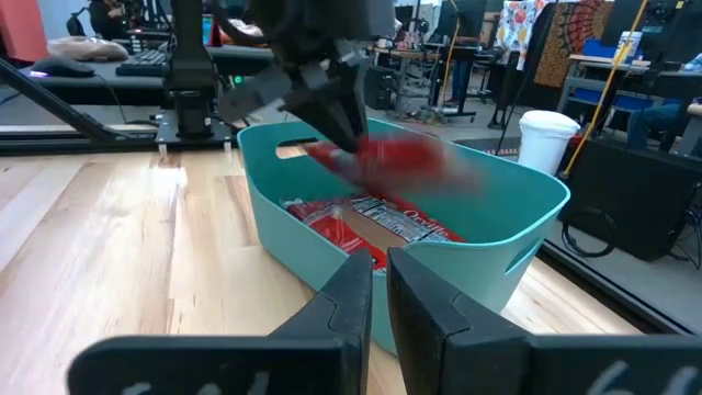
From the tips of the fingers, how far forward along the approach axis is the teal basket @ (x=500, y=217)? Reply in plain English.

Only counting the approach direction, the teal basket @ (x=500, y=217) is forward of the fingertip plane by 21.4 centimeters.

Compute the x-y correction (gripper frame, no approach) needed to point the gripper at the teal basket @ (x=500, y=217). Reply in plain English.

To line the gripper up with the teal basket @ (x=500, y=217) in its own frame, it should move 13.3 centimeters right and 7.9 centimeters down.

